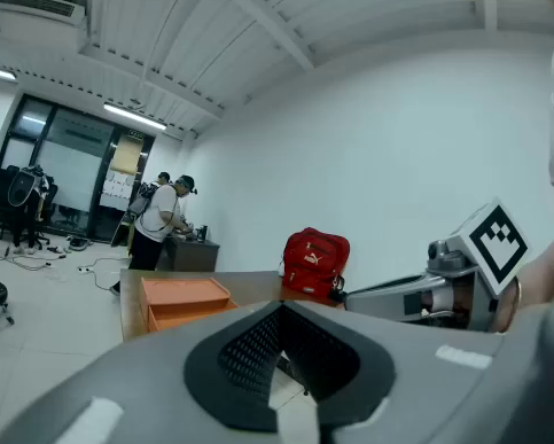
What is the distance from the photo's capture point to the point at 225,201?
2.009 m

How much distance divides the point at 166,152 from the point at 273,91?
2954 mm

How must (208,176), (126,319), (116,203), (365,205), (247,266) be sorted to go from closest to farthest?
(126,319)
(365,205)
(247,266)
(208,176)
(116,203)

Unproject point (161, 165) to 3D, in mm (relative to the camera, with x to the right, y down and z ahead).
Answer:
(-2614, -1269, 3376)

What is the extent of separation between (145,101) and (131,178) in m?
1.640

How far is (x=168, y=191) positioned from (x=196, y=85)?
5.875ft

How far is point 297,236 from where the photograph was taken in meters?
1.030

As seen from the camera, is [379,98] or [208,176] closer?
[379,98]

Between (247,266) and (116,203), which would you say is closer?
(247,266)

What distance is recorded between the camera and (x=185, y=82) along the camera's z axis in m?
2.014

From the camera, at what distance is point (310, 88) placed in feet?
4.711

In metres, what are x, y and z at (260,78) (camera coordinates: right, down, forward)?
(-0.210, -1.906, 1.901)

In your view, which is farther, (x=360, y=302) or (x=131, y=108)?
(x=131, y=108)

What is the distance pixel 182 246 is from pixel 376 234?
5.563 ft

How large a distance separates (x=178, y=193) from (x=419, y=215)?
7.355 ft

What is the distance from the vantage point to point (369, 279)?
2.944ft

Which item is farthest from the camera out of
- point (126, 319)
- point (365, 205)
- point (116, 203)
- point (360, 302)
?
point (116, 203)

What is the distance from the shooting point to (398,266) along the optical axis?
808mm

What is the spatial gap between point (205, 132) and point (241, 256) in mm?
2736

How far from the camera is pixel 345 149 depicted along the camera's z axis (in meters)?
1.121

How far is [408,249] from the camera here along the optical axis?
0.788m

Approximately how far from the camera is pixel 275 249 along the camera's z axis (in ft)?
4.542

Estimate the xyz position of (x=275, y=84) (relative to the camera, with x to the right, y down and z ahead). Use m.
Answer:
(-0.012, -1.726, 1.829)
